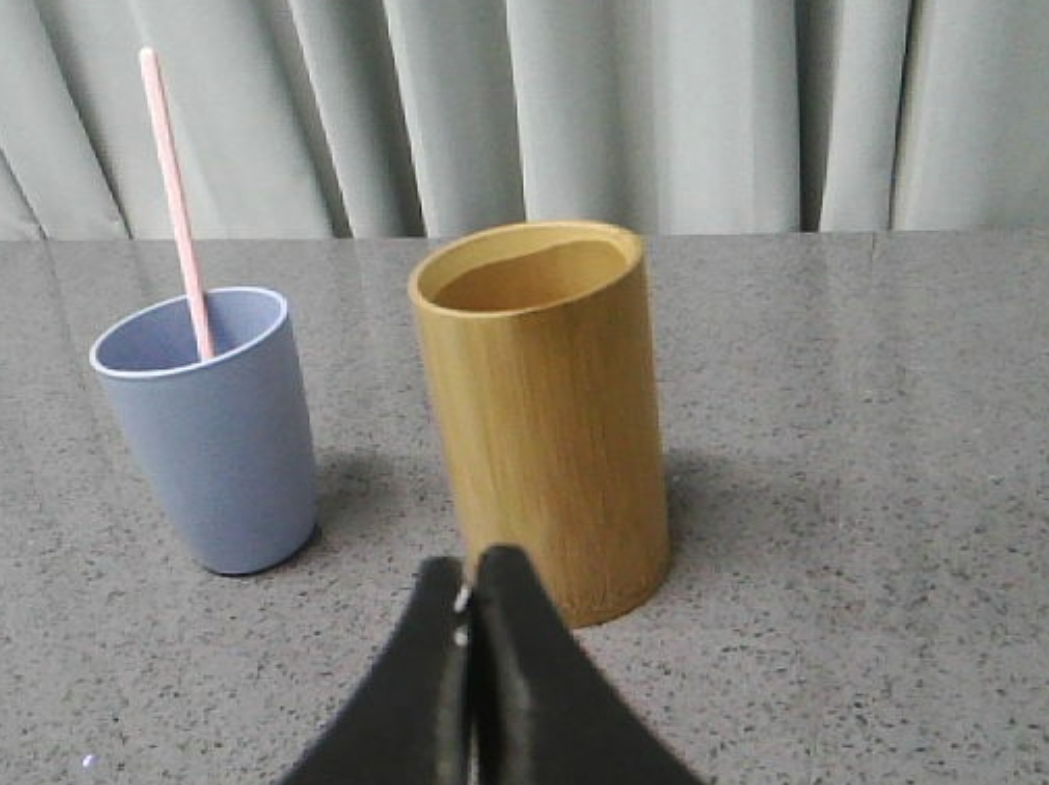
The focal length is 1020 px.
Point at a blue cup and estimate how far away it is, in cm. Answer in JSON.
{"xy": [217, 430], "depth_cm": 38.6}
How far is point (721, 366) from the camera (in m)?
0.525
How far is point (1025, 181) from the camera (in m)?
0.618
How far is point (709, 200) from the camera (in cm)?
68.6
